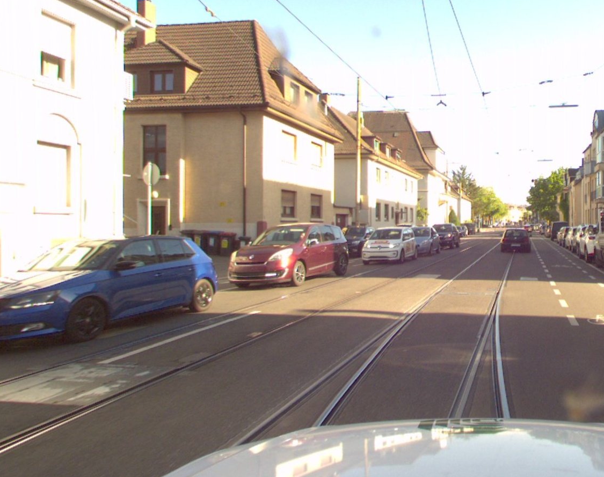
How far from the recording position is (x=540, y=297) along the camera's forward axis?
33.1 ft

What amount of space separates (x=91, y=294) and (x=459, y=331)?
5.09m

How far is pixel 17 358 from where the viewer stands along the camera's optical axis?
736 centimetres

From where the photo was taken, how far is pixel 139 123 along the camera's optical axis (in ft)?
90.1

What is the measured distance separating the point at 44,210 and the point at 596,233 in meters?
18.6

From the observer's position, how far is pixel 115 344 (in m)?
7.74

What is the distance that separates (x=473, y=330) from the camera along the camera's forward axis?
725cm

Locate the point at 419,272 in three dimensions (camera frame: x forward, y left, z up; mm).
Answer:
(16211, -3740, -1093)

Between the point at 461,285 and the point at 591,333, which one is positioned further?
the point at 461,285

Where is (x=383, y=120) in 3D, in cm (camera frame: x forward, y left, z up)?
(7160, -1146, 1616)

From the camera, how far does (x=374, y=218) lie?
137 feet

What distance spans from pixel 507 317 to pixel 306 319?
325cm

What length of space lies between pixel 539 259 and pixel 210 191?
15.5m

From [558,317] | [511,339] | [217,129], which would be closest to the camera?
[511,339]

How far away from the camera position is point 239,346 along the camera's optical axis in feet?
23.3

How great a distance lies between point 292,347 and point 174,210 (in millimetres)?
20934

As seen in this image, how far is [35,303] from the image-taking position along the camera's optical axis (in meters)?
7.70

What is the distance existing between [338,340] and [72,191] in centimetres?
1140

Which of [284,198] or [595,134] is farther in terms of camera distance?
[595,134]

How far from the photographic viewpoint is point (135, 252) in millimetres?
9530

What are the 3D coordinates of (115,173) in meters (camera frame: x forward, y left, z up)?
(17.23, 5.04, 1.90)

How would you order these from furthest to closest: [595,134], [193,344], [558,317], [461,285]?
[595,134]
[461,285]
[558,317]
[193,344]
